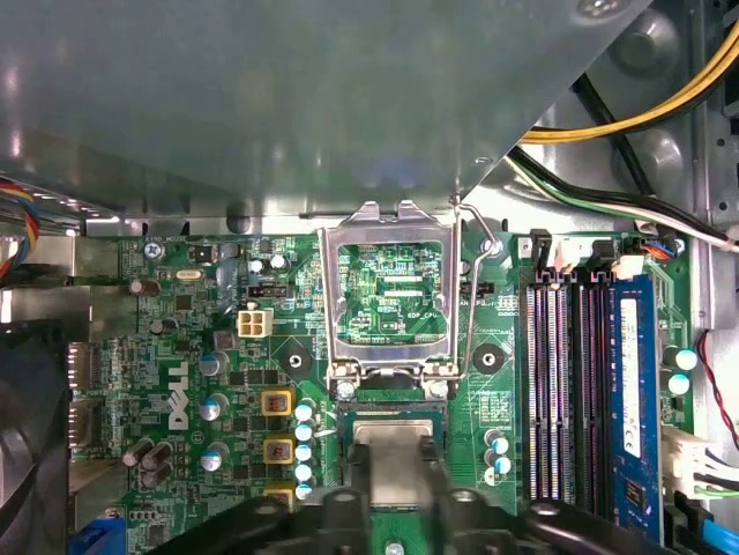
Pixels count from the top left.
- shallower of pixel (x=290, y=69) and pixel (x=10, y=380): pixel (x=290, y=69)
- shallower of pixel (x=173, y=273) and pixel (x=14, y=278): pixel (x=14, y=278)
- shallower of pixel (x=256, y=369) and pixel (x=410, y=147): pixel (x=410, y=147)
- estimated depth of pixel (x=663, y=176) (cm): 19.0
